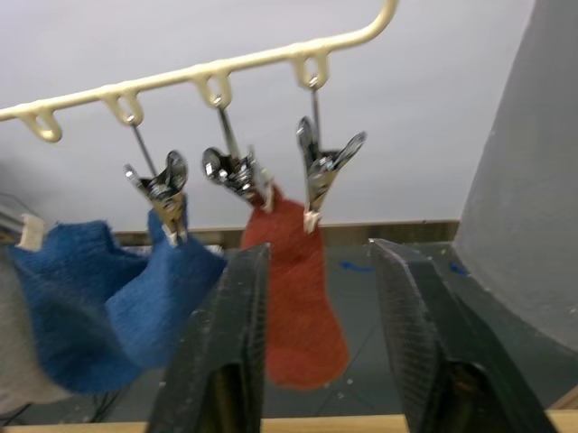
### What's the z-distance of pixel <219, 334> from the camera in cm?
Roughly 6.4 cm.

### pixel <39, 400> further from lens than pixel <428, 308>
yes

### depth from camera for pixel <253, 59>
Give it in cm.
It's roughly 15.8 cm from the lens.

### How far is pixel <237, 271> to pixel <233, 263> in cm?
Close to 0.5 cm.

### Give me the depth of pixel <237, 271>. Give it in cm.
About 8.0 cm from the camera.

